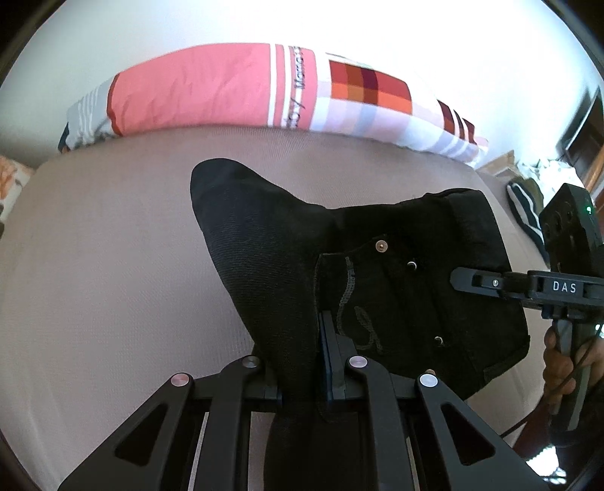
How much distance lies between the pillow at [227, 91] and the beige-pink sheet at [113, 264], point to point?
Answer:
29.4 centimeters
Tell me how far into the scene the surface at [123, 194] sits, measured from the camera.
Answer:
23.1 centimeters
How big is the depth gap between the pillow at [227, 91] and the beige-pink sheet at [113, 264]?
Answer:
9.8 centimeters
The surface at [293, 342] and the surface at [127, 252]: distance?
Answer:
21.5 centimeters
